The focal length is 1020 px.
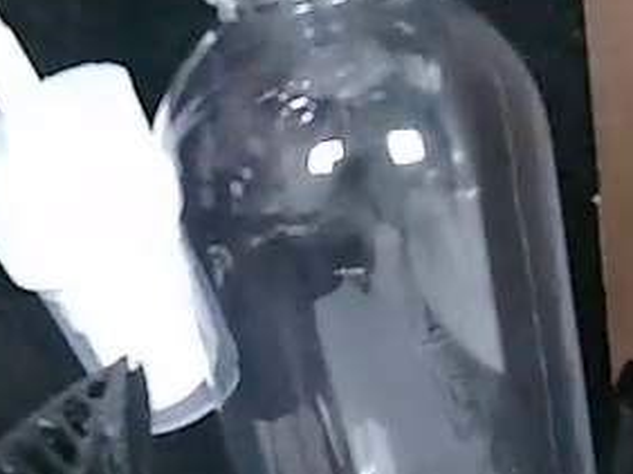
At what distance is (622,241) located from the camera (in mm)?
137

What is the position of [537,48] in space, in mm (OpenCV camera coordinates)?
(28, -24, 133)

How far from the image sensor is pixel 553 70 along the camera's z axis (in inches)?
5.30

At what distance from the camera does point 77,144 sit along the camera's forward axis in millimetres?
117

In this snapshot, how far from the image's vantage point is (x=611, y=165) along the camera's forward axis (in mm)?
134

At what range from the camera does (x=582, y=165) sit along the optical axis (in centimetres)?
14.0

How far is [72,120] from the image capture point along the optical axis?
11.9 cm

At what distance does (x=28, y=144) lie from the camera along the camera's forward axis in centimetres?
11.9

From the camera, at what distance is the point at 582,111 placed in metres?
0.137

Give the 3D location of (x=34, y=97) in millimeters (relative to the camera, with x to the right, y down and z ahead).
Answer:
(-34, -17, 121)

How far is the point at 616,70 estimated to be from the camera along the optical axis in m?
0.126
